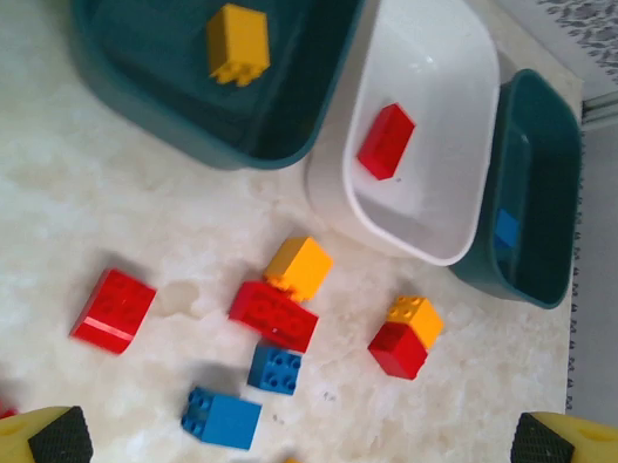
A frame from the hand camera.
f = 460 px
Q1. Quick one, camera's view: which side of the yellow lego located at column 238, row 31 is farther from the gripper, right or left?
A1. Left

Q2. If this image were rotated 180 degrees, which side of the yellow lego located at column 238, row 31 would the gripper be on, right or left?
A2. Left

